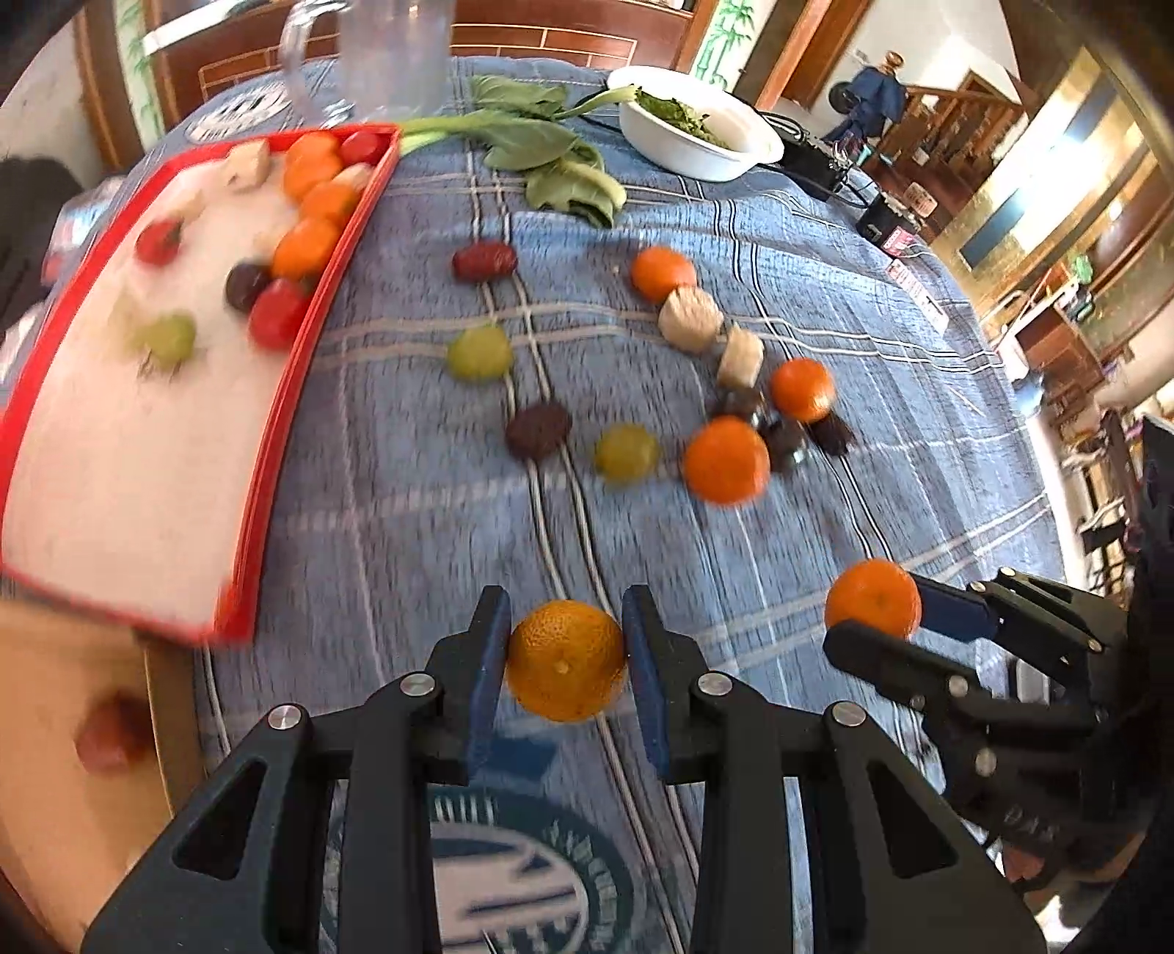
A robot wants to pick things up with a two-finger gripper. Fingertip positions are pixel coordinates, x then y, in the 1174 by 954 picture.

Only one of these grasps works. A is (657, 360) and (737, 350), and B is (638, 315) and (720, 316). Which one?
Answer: B

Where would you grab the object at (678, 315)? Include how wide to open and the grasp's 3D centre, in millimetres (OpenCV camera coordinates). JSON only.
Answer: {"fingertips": [[605, 297], [729, 310]], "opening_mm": 72, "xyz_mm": [54, -91, 213]}

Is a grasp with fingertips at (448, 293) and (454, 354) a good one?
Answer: No

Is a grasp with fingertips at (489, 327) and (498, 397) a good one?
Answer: Yes

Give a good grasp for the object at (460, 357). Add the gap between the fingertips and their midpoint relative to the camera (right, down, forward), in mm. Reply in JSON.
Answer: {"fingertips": [[470, 325], [488, 403]], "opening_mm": 40, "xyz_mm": [-35, -49, 178]}

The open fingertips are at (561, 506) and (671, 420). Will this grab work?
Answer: No

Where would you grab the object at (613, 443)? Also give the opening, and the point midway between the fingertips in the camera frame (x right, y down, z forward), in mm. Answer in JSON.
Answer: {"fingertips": [[599, 391], [643, 536]], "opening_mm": 63, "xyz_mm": [22, -9, 175]}

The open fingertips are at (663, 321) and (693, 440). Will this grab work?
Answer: No

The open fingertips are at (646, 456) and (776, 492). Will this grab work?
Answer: Yes

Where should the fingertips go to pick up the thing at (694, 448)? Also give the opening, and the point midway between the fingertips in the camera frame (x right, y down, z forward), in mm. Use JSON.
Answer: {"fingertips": [[675, 419], [756, 527]], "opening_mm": 57, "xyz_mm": [63, -4, 179]}

